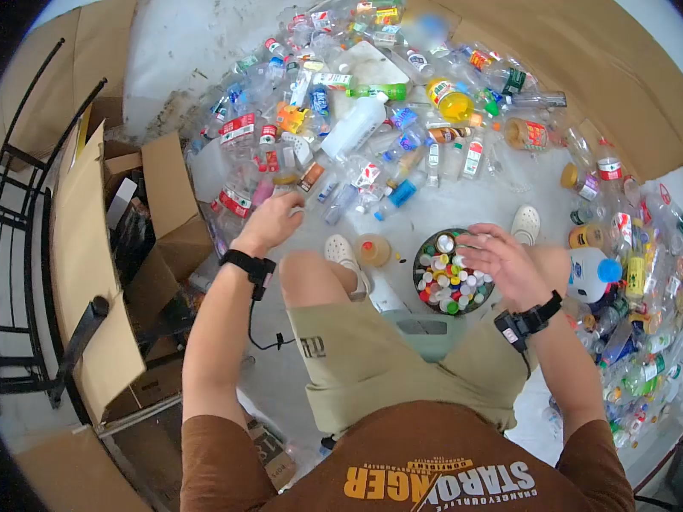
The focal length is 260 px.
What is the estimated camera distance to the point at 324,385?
1.450 ft

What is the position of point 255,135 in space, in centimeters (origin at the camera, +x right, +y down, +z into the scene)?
(-34.9, -48.0, 93.5)

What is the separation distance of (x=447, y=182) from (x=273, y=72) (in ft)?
2.786

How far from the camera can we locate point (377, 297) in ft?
2.927

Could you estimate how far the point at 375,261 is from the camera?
2.602 feet

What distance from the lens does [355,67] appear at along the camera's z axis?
83.9cm

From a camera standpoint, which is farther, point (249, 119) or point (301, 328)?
point (249, 119)

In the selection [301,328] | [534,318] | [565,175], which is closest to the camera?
[534,318]

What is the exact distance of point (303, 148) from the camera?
89.1cm

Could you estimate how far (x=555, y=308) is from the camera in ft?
0.892

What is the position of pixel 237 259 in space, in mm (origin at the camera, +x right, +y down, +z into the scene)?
(-143, 5, 345)

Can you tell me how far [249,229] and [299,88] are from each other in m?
0.764

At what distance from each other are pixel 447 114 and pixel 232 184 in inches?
33.86

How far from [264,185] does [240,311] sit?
0.726 m

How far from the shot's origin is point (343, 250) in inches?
34.72

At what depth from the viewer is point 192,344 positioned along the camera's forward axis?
27.2 centimetres

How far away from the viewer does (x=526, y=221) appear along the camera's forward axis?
0.699 meters

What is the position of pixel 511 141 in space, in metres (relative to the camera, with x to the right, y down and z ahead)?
(0.585, -0.404, 0.715)

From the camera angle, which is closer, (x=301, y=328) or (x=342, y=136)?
(x=301, y=328)

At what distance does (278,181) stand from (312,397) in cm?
76.4

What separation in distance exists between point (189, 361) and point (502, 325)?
43.5 cm

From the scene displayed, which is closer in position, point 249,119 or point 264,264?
point 264,264

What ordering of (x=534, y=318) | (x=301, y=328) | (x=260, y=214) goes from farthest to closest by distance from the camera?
(x=301, y=328), (x=260, y=214), (x=534, y=318)
